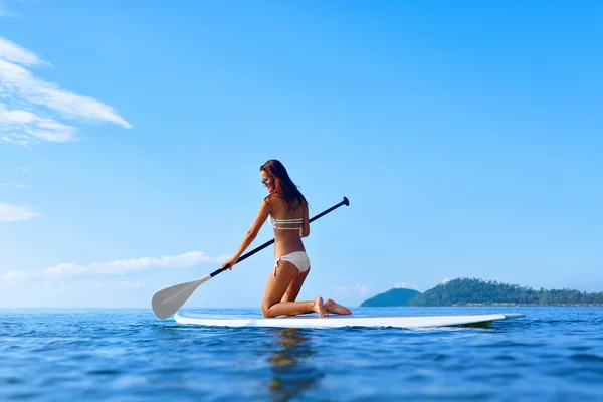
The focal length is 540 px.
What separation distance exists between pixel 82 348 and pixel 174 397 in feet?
11.1

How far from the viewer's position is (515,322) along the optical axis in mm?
9547

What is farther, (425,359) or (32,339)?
(32,339)

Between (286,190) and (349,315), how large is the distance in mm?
2167

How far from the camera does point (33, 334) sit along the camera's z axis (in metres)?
8.83

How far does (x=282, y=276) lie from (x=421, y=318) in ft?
7.06

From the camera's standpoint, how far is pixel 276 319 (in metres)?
8.29

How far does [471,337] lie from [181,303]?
17.5ft

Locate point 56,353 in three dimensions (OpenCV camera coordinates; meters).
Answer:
(-2.61, 1.62, 5.80)

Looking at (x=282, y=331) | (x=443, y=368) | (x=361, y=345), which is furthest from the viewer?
(x=282, y=331)

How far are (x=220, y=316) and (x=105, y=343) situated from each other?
137 inches

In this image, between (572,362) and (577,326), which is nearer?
(572,362)

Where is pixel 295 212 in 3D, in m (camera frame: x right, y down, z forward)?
(-0.09, 0.18, 8.37)

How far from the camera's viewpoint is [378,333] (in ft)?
22.6

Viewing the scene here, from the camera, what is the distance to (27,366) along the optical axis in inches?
191

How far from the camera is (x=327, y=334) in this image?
6.83 metres

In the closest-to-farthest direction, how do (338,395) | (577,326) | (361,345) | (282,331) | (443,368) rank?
(338,395), (443,368), (361,345), (282,331), (577,326)

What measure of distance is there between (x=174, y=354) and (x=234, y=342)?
1020 mm

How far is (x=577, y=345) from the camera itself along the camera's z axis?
5.83m

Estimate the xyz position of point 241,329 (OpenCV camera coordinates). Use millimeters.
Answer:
(-892, 1912, 8109)

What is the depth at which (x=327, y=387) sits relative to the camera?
11.4 feet

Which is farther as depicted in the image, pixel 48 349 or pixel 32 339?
pixel 32 339

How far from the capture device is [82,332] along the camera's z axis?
898cm
